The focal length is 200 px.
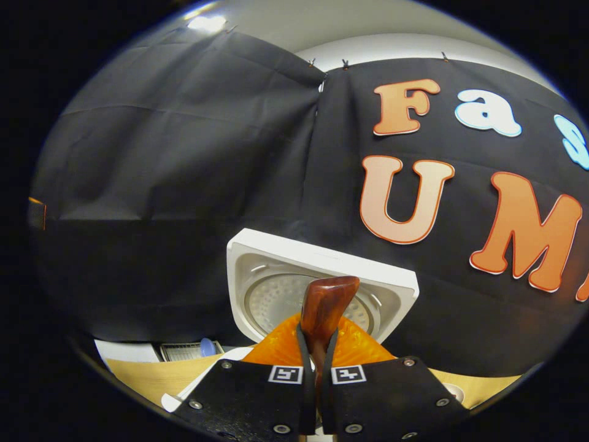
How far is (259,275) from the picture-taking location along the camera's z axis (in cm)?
21.7

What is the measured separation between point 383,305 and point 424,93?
79.3 centimetres

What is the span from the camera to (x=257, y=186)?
0.716 metres

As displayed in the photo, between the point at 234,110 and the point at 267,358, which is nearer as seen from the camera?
the point at 267,358

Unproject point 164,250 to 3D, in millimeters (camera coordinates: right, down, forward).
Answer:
(-431, 106, 536)

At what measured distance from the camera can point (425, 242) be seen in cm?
47.5

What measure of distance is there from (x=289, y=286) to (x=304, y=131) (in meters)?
0.801

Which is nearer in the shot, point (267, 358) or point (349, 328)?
point (267, 358)

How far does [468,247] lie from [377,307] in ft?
1.386

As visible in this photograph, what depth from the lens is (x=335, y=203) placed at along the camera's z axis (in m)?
0.752

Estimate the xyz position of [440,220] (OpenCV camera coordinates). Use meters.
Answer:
(0.409, -0.003, 0.444)

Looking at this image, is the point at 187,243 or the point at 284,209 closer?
the point at 187,243

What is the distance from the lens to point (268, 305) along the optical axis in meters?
0.234

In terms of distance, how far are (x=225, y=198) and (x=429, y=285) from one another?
2.386 feet

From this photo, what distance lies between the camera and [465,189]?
38.2 centimetres

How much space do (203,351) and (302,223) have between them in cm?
90.9

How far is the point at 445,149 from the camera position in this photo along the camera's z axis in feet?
1.396

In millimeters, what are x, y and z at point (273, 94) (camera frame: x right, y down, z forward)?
(-105, -603, 661)

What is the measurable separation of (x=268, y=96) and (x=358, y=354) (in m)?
0.885

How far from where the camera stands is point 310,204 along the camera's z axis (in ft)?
2.686

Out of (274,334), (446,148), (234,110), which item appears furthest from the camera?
(234,110)

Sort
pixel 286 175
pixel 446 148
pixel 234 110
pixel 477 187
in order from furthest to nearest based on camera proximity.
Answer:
pixel 286 175 → pixel 234 110 → pixel 446 148 → pixel 477 187

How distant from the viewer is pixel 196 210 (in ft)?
1.927
